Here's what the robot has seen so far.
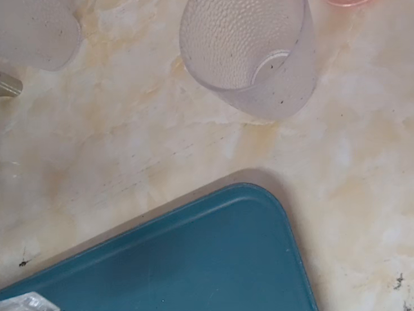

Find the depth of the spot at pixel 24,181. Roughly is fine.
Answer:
From the look of it, the spot at pixel 24,181 is 384 millimeters from the camera.
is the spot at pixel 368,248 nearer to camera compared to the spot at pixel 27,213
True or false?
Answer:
True.
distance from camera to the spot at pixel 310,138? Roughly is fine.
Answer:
From the viewpoint of this photo, the spot at pixel 310,138 is 263 millimeters away.
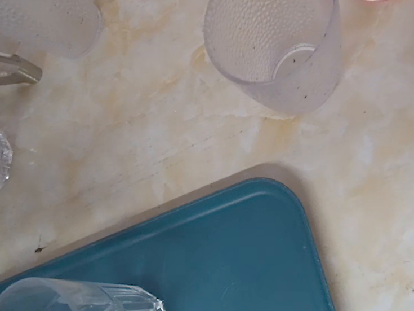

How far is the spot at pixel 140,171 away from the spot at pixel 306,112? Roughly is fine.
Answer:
Between the spot at pixel 140,171 and the spot at pixel 306,112, the distance is 146 millimeters.
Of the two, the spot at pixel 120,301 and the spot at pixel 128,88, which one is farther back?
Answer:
Between the spot at pixel 120,301 and the spot at pixel 128,88, the greater distance from the camera belongs to the spot at pixel 128,88.
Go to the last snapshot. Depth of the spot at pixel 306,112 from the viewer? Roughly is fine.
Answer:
Looking through the camera, the spot at pixel 306,112 is about 266 millimeters away.
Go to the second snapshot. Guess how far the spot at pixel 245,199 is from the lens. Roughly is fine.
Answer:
Measured from the camera, the spot at pixel 245,199 is 273 millimeters away.
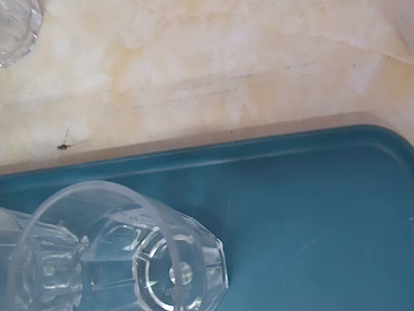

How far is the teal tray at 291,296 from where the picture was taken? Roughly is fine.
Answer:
The camera sees the teal tray at 291,296 at a depth of 219 millimeters.
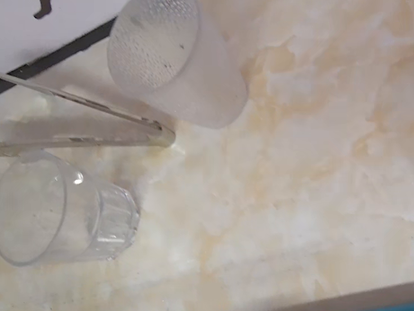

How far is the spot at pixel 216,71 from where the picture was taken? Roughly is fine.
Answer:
Along the camera's viewing axis, the spot at pixel 216,71 is 282 millimeters out.
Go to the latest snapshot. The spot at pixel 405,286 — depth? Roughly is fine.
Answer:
The spot at pixel 405,286 has a depth from the camera of 235 millimeters.
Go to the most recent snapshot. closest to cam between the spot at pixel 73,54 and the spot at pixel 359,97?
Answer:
Comparing the spot at pixel 73,54 and the spot at pixel 359,97, the smaller distance from the camera belongs to the spot at pixel 359,97.
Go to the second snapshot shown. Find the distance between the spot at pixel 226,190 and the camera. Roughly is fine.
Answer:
The spot at pixel 226,190 sits 277 millimeters from the camera.
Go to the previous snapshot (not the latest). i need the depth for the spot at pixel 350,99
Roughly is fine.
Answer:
The distance from the camera to the spot at pixel 350,99 is 234 millimeters.
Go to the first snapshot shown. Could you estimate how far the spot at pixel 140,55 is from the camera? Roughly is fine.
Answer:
The camera is separated from the spot at pixel 140,55 by 353 millimeters.
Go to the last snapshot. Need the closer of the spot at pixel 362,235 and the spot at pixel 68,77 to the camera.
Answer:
Between the spot at pixel 362,235 and the spot at pixel 68,77, the one that comes first in depth is the spot at pixel 362,235.
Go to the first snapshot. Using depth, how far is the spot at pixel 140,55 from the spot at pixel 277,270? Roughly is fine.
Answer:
The vector from the spot at pixel 140,55 to the spot at pixel 277,270 has a length of 210 millimeters.
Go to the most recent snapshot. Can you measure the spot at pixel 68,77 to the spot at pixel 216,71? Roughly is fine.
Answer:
The real-world distance between the spot at pixel 68,77 and the spot at pixel 216,71 is approximately 255 millimeters.
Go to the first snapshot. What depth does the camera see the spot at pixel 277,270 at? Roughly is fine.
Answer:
The spot at pixel 277,270 has a depth from the camera of 248 millimeters.
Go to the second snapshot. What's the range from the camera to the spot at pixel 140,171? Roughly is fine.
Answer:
The range from the camera to the spot at pixel 140,171 is 330 millimeters.
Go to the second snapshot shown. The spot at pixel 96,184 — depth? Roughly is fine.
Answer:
The distance from the camera to the spot at pixel 96,184 is 349 millimeters.
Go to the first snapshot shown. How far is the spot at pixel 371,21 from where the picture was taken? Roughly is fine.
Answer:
Measured from the camera, the spot at pixel 371,21 is 264 millimeters away.
